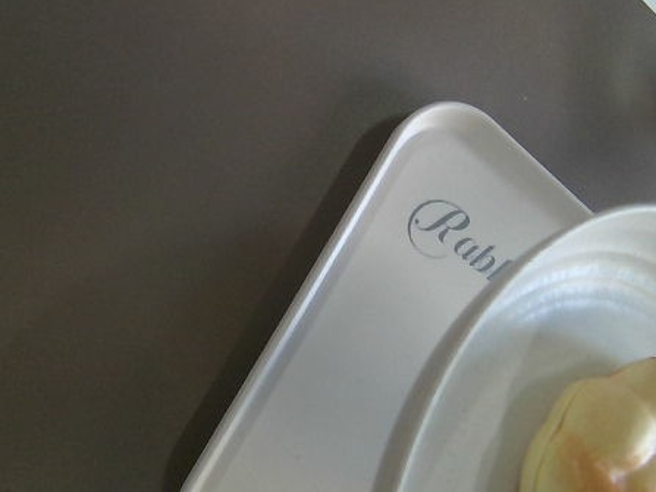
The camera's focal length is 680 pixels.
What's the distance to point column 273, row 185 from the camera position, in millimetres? About 281 millimetres.
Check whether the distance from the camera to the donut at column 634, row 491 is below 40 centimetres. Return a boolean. True
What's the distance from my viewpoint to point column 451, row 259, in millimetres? About 318 millimetres.
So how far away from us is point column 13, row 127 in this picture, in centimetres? About 23.8 centimetres.
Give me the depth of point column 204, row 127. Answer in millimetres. About 269 millimetres.
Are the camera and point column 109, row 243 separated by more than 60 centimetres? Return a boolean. False
